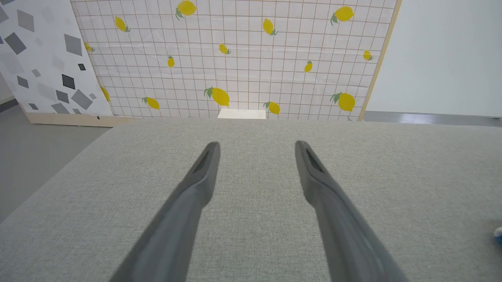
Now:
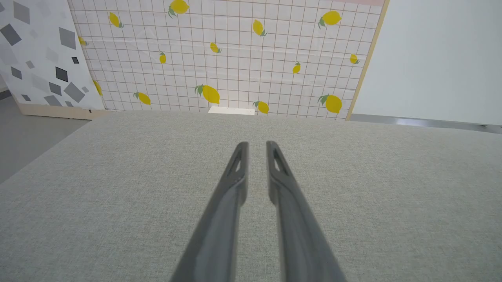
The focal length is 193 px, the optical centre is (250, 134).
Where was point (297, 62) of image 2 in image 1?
[309, 61]
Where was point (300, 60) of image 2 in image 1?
[312, 58]
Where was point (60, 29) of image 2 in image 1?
[65, 35]
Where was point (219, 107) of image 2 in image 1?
[229, 110]
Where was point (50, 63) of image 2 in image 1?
[56, 70]
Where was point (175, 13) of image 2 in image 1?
[183, 14]
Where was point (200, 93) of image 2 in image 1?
[209, 96]
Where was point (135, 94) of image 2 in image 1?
[143, 99]
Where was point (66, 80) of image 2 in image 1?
[73, 87]
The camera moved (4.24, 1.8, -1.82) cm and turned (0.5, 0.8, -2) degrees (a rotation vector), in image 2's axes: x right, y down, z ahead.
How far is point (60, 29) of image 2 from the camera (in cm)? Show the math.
In image 1: (65, 35)
Lens distortion: too large to triangulate
Estimated depth ≈ 78.8 cm
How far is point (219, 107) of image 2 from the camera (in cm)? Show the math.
In image 1: (229, 110)
Lens distortion: small
With the camera's turn undone = (229, 110) rotated by (-0.5, -0.8, 2) degrees = (227, 111)
Parallax in x = 227 − 219 = 8 px, too small to triangulate
Estimated depth ≈ 94.9 cm
